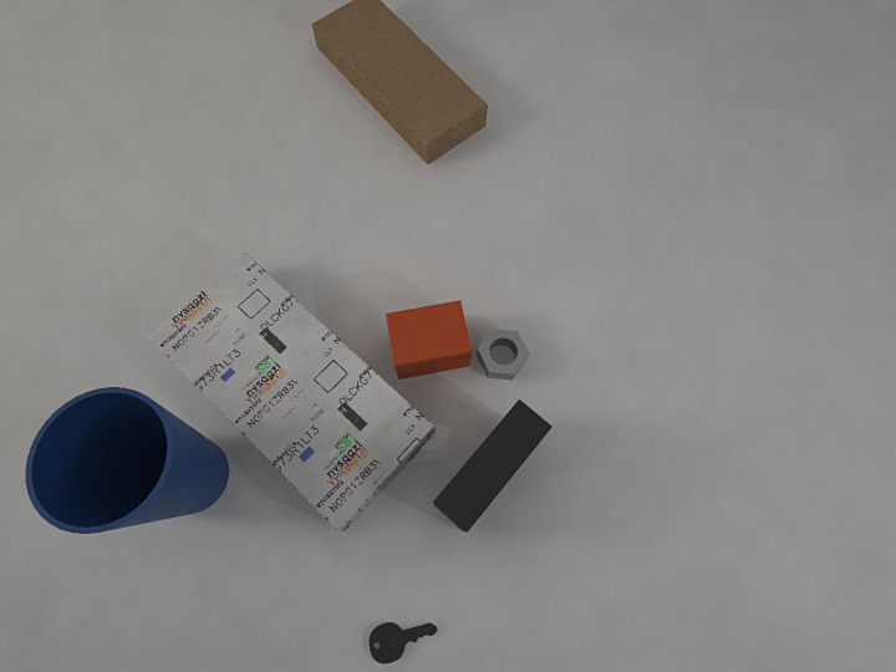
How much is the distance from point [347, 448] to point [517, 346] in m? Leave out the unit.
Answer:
0.137
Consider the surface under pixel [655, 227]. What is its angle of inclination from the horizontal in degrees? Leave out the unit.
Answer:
0
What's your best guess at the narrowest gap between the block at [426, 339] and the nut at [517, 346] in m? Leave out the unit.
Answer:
0.007
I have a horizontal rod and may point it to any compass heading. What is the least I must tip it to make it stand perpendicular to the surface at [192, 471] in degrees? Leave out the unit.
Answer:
6
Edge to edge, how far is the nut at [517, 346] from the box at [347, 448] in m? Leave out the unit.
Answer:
0.056
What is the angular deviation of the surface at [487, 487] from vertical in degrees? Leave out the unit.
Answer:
90
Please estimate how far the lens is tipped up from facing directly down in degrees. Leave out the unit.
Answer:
19
